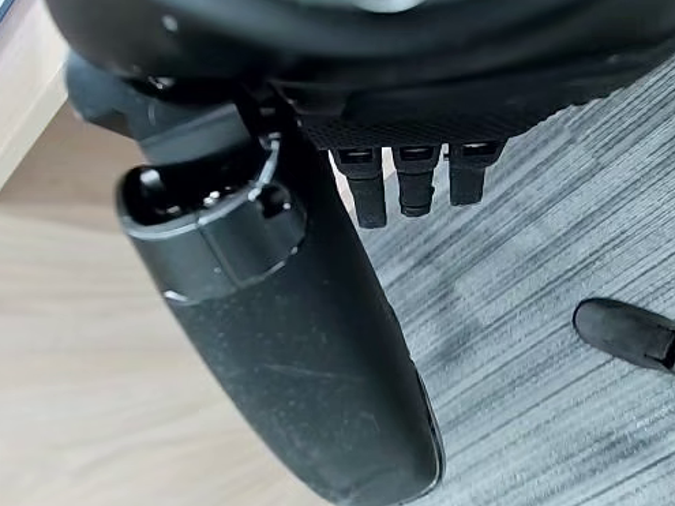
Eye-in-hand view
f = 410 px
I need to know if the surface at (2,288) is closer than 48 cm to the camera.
Yep.

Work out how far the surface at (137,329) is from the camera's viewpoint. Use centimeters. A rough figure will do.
44 cm.

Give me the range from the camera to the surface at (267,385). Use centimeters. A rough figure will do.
7 cm.

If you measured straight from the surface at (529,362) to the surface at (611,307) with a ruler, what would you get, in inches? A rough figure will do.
5 in.

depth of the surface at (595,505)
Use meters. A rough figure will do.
0.50 m.

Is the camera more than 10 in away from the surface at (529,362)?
Yep.

